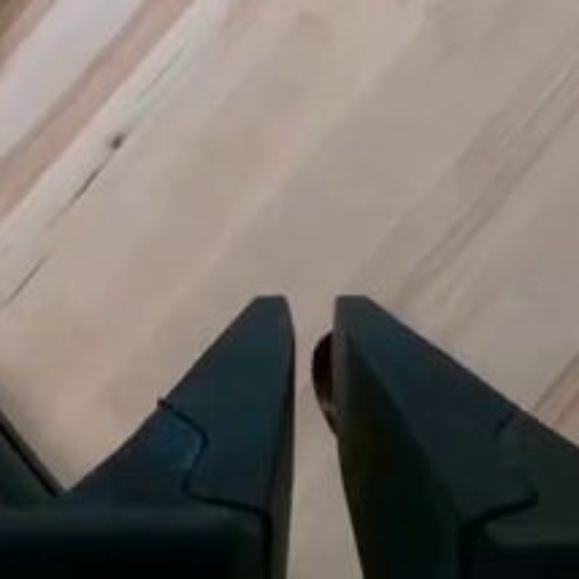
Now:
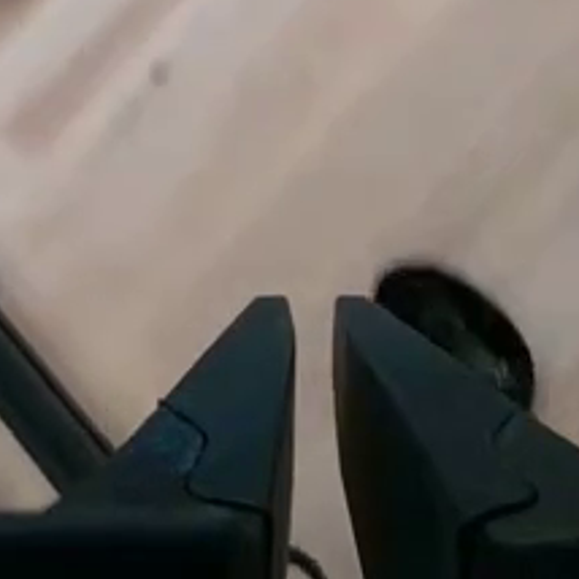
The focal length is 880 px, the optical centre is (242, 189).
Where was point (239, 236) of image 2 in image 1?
[192, 297]
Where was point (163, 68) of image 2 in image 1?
[120, 133]
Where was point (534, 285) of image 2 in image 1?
[470, 345]
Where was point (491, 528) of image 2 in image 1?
on the gripper
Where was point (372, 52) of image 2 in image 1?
[316, 117]
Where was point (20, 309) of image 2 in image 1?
out of view
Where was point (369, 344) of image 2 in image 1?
on the gripper
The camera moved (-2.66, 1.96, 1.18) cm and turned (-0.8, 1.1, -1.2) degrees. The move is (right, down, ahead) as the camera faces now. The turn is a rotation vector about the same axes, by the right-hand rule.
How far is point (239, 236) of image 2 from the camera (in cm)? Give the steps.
Match in image 1: (192, 297)
Lens distortion: small
Without the rotation = (192, 297) rotated by (0.8, -1.1, 1.2) degrees = (173, 283)
Disparity in x = 173 - 239 = -66 px
Pixels from centre = 173 - 242 = -69 px
Depth = (focal length · move right - pixels from centre · move ahead) / disparity = (880 · (-2.66) - (-69) · 1.18) / (-66) = (-2340.8 - (-81.42)) / (-66) = -2259.38 / (-66) = 34.2 cm
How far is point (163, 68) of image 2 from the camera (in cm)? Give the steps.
Match in image 1: (120, 133)
Lens distortion: small
Without the rotation = (120, 133) rotated by (0.8, -1.1, 1.2) degrees = (104, 118)
Disparity in x = 104 - 163 = -59 px
Pixels from centre = 104 - 242 = -138 px
Depth = (focal length · move right - pixels from centre · move ahead) / disparity = (880 · (-2.66) - (-138) · 1.18) / (-59) = (-2340.8 - (-162.84)) / (-59) = -2177.96 / (-59) = 36.9 cm
